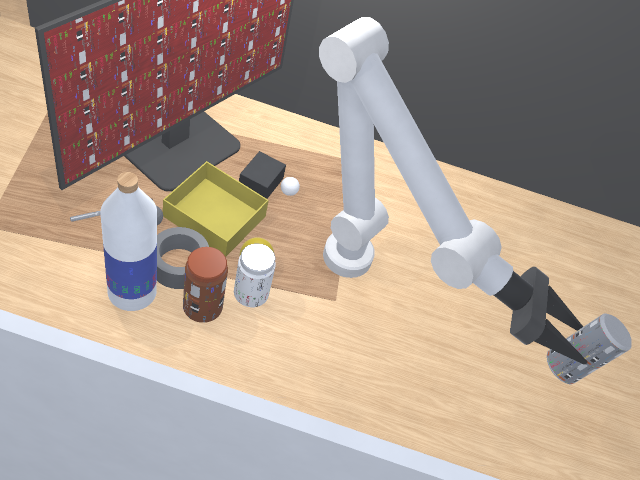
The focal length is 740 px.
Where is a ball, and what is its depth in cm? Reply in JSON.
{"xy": [290, 186], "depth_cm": 153.4}
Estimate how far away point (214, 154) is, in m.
1.58
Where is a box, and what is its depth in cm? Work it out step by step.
Position in the image: (263, 174)
Edge pixels: (248, 164), (279, 183)
Span in pixels = √((279 − 248)² + (183 − 164)²) = 36 px
Physical span ≈ 7.5 cm
Depth = focal length × physical span ÷ span in pixels = 740 × 7.5 ÷ 36 = 154.2 cm
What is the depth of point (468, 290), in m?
1.50
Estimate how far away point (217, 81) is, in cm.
152.3
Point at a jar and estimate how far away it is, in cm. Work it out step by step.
Position in the image: (254, 275)
Edge pixels: (237, 272), (272, 278)
Span in pixels = √((272 − 237)² + (278 − 272)²) = 36 px
Physical span ≈ 6.4 cm
Depth = focal length × physical span ÷ span in pixels = 740 × 6.4 ÷ 36 = 131.6 cm
